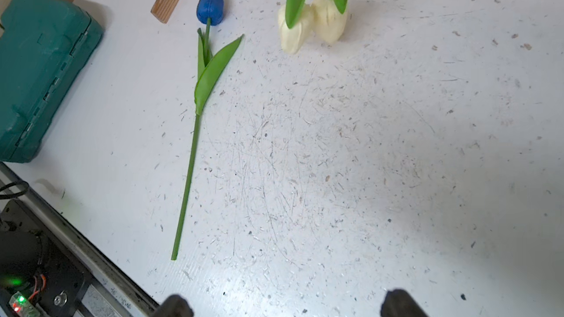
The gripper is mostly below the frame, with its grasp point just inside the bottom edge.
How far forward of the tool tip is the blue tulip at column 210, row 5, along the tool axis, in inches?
Only counting the approach direction, the blue tulip at column 210, row 5 is forward of the fingertip plane by 14.2 inches.

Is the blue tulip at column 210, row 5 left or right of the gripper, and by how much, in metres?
The side offset from the fingertips to the blue tulip at column 210, row 5 works out to 0.096 metres left.

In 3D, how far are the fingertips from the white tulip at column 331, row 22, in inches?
The white tulip at column 331, row 22 is located 10.6 inches from the end effector's fingertips.

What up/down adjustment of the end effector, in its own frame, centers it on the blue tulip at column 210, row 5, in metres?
In the end effector's frame, the vertical correction needed to align with the blue tulip at column 210, row 5 is 0.067 metres up.

